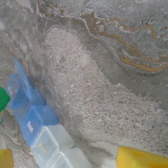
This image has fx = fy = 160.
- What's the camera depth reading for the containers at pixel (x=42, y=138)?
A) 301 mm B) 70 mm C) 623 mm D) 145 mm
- D
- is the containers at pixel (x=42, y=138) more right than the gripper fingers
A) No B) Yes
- A
